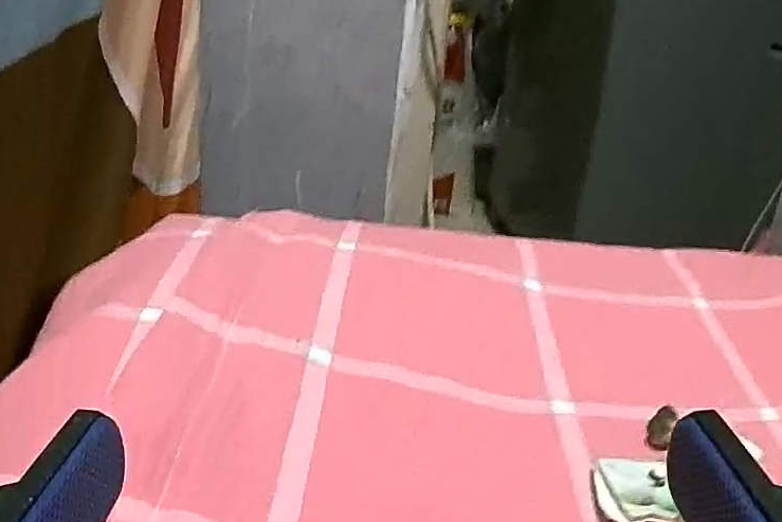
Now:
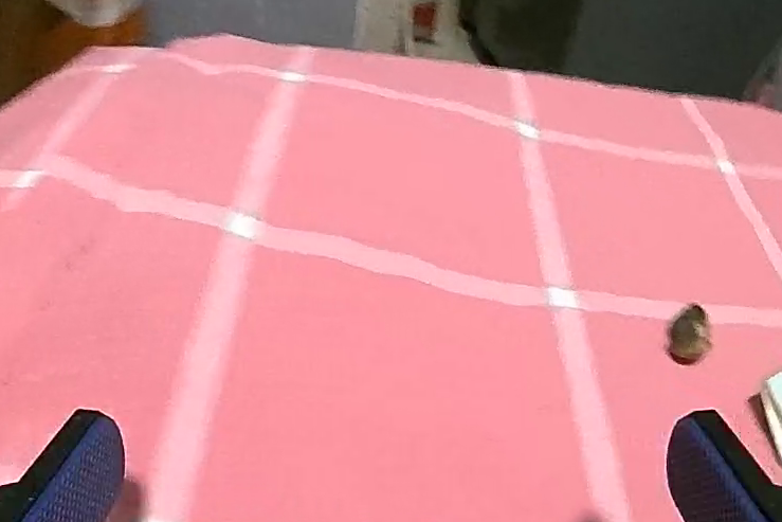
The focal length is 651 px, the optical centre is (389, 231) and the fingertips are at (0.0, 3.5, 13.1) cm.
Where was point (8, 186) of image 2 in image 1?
[136, 319]
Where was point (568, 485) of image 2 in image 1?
out of view
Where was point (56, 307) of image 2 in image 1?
[186, 407]
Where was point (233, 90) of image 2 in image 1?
[303, 255]
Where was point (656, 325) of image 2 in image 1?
[638, 424]
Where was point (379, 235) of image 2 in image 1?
[422, 363]
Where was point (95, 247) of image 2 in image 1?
[209, 369]
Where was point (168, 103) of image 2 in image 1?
[252, 263]
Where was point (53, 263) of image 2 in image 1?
[179, 380]
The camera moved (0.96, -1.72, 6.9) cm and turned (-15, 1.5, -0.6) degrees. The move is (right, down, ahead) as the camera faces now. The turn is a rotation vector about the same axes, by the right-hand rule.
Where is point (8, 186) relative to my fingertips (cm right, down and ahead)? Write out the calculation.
In image 1: (136, 319)
Lens distortion: too large to triangulate
Depth by eye ≈ 17.8 cm
Right of the camera ≈ -11.9 cm
Down from the camera ≈ -1.4 cm
Offset = (right, down, depth) − fingertips = (-11.9, -1.4, 17.8) − (0.0, 3.5, 13.1) = (-11.9, -4.9, 4.7) cm
Would closing now pinch that exact spot? no
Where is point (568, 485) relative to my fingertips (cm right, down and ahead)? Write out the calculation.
In image 1: out of view, so can't triangulate
Depth by eye ≈ 15.0 cm
Right of the camera ≈ 4.5 cm
Down from the camera ≈ 6.4 cm
Offset = (right, down, depth) − fingertips = (4.5, 6.4, 15.0) − (0.0, 3.5, 13.1) = (4.5, 2.9, 1.9) cm
Would closing now pinch that exact spot? no
